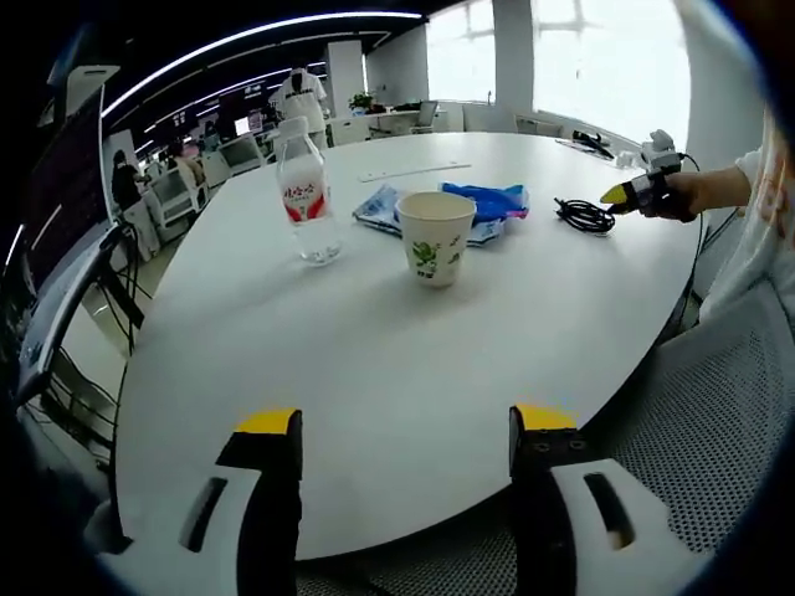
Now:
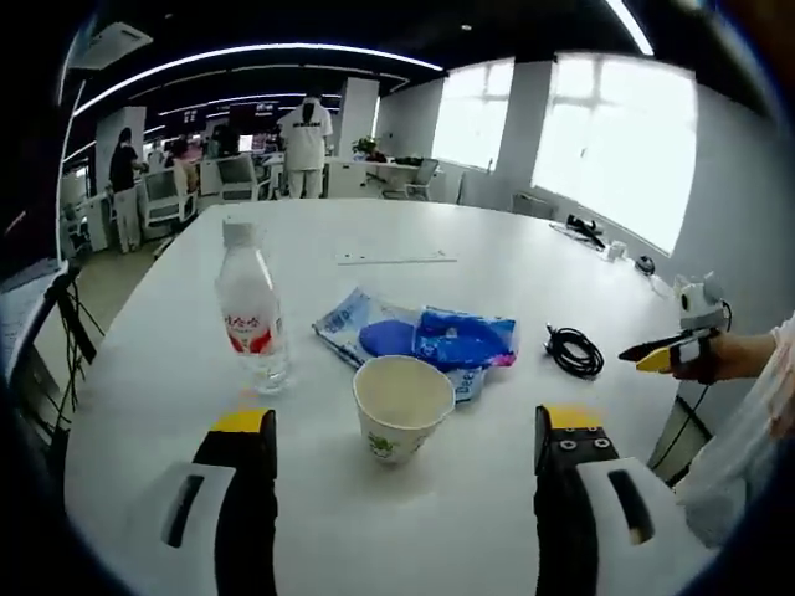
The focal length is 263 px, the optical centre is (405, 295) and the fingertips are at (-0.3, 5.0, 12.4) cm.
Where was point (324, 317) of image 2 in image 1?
[361, 206]
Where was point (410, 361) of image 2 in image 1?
[436, 193]
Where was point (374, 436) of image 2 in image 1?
[418, 246]
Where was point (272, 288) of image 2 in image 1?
[321, 164]
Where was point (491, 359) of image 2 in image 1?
[507, 213]
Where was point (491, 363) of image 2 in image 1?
[507, 215]
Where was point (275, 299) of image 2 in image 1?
[324, 173]
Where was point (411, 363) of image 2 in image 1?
[439, 195]
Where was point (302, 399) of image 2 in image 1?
[351, 263]
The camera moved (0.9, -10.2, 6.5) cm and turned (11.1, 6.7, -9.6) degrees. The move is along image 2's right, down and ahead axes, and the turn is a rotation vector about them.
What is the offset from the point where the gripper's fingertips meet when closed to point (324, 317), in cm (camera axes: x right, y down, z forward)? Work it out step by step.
Same point in image 1: (361, 206)
Lens distortion: too large to triangulate
Depth: about 32.2 cm
Right of the camera: about -10.2 cm
Down from the camera: about 2.8 cm
From the fingertips = (right, down, depth) - fingertips = (-10.2, 2.8, 32.2) - (-0.3, 5.0, 12.4) = (-9.9, -2.2, 19.8) cm
Between the fingers? no
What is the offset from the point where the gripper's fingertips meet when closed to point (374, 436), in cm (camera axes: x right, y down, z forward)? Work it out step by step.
Same point in image 1: (418, 246)
Lens distortion: too large to triangulate
Depth: about 17.1 cm
Right of the camera: about -2.2 cm
Down from the camera: about 10.3 cm
From the fingertips = (right, down, depth) - fingertips = (-2.2, 10.3, 17.1) - (-0.3, 5.0, 12.4) = (-1.9, 5.3, 4.7) cm
Between the fingers? no
